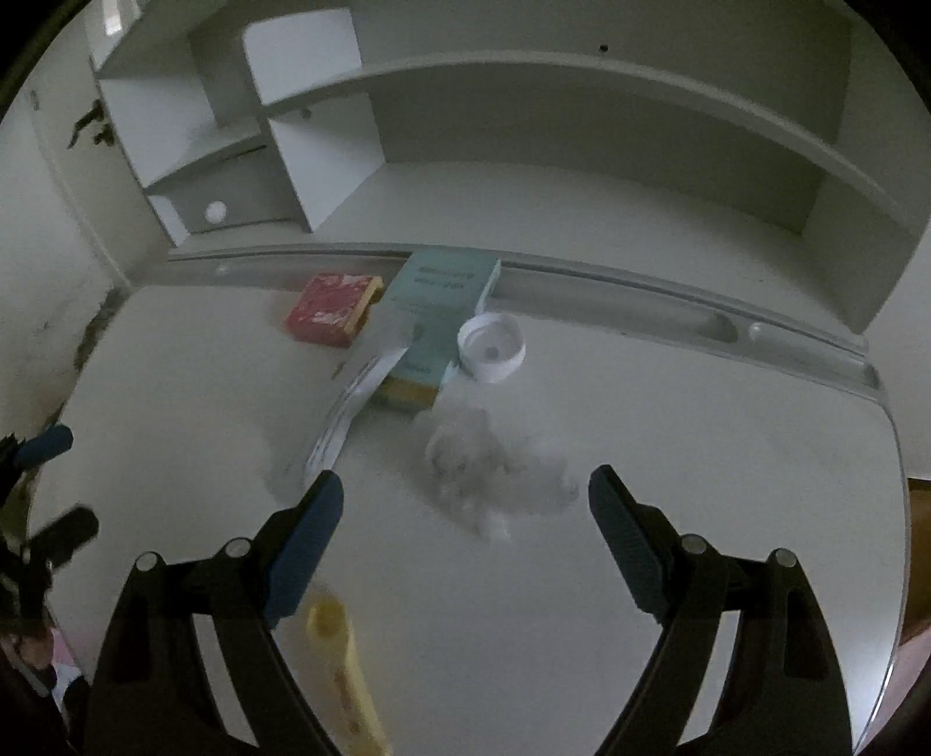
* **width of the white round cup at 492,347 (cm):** 3
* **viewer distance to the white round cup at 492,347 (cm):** 16
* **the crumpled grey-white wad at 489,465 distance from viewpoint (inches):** 6
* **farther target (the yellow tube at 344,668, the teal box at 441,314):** teal box
